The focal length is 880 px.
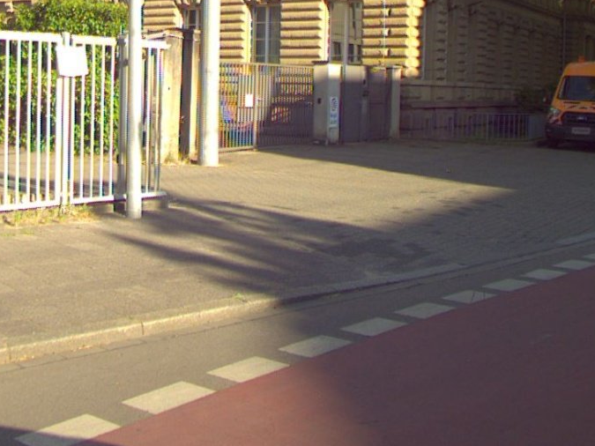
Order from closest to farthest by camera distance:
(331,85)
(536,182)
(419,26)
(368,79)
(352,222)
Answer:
1. (352,222)
2. (536,182)
3. (331,85)
4. (368,79)
5. (419,26)

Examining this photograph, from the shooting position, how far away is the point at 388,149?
21206mm

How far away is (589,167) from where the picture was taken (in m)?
19.7

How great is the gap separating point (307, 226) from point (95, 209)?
2314 millimetres

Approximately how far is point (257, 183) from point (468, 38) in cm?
1916

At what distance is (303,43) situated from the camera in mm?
27932

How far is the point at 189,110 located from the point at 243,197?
17.1 ft

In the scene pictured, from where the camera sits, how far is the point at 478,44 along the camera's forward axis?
3236 cm

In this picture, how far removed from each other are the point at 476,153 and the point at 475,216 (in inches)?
392

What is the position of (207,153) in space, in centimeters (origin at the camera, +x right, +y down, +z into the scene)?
(-162, -119, 1599)

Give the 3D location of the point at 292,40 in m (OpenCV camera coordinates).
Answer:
(-0.14, -5.53, 28.06)

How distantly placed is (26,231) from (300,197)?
188 inches

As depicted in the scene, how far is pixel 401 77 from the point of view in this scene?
26.2 meters

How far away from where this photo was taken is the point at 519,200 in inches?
526

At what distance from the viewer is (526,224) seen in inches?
444

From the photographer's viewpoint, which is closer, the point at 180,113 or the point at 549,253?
the point at 549,253

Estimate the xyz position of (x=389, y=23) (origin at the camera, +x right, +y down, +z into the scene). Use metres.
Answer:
(2.67, -5.68, 26.68)

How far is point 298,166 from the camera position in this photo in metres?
16.1

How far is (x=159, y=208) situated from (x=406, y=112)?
57.4ft

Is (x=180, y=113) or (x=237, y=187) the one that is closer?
(x=237, y=187)

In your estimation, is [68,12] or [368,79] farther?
[368,79]

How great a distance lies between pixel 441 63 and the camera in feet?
94.1

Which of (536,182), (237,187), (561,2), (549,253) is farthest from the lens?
(561,2)
